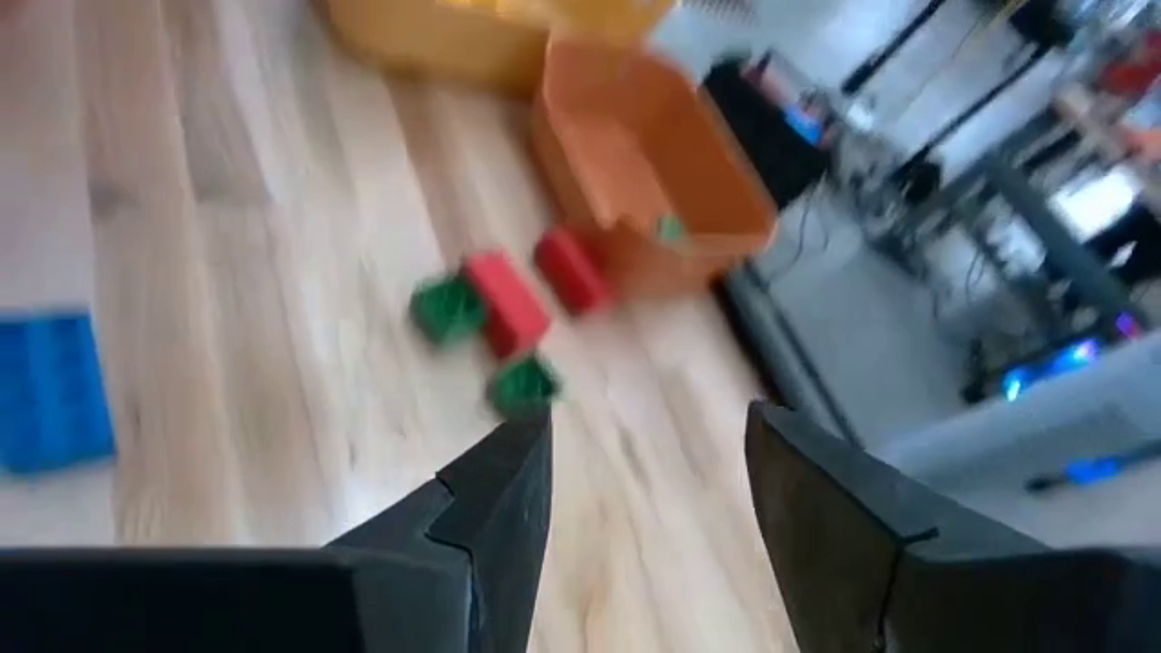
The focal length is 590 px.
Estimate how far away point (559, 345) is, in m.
0.390
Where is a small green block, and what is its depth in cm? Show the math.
Pixel: (448, 311)
Edges: (417, 324), (477, 294)
Span in pixels = sqrt((477 - 417)^2 + (324 - 294)^2) = 67 px
Real span: about 3.9 cm
Distance = focal length * real span / span in pixels = 590 * 3.9 / 67 = 34.3 cm
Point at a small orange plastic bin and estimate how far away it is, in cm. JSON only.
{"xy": [614, 182], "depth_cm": 50.4}
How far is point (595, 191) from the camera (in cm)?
48.7
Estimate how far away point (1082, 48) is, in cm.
268.4
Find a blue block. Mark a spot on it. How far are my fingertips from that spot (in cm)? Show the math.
Where the fingertips would meet: pixel (648, 429), depth: about 10.9 cm
Blue block: pixel (55, 407), depth: about 22.5 cm
Forward = object depth - fingertip depth = 22.5 - 10.9 = 11.6 cm
Right of the fingertips: about -21.9 cm
Down from the fingertips: about 1.2 cm
Total distance = sqrt(forward^2 + right^2 + down^2) = sqrt(11.6^2 + (-21.9)^2 + 1.2^2) = 24.8 cm
